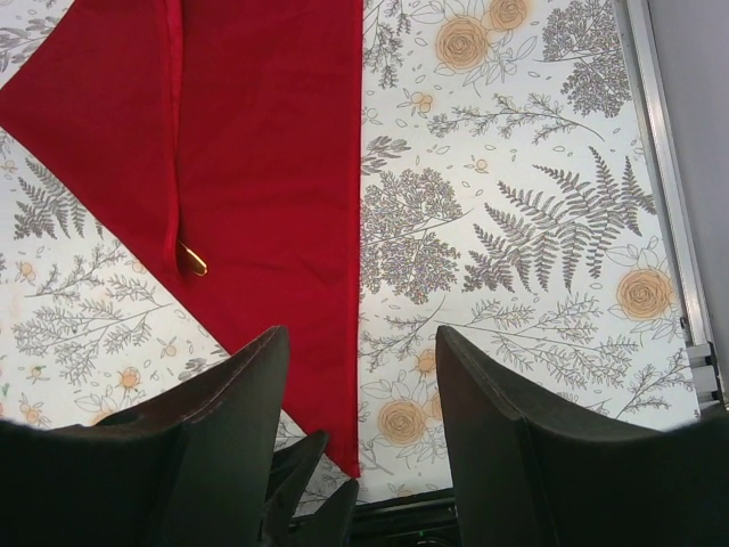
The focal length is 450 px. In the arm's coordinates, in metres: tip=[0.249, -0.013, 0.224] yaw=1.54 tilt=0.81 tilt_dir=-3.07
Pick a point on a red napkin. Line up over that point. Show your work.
Red napkin: pixel (198, 122)
Spot straight below the gripper: (392, 285)
Gap right in the image ≈ -0.158 m
Gap up in the image ≈ 0.132 m
Image right, in the arm's axes = (cos(yaw), sin(yaw)) = (cos(1.54), sin(1.54)) = (0.031, 1.000)
Image up, in the arm's axes = (-sin(yaw), cos(yaw)) = (-1.000, 0.031)
Move = gap right · image right + gap up · image up = -0.158 · (0.031, 1.000) + 0.132 · (-1.000, 0.031) = (-0.137, -0.154) m
New position = tip + move = (0.249, -0.013) + (-0.137, -0.154) = (0.112, -0.167) m
Length of the move = √((-0.137)² + (-0.154)²) = 0.206 m
Lined up already (within 0.02 m)? 0.206 ≥ 0.02, so no
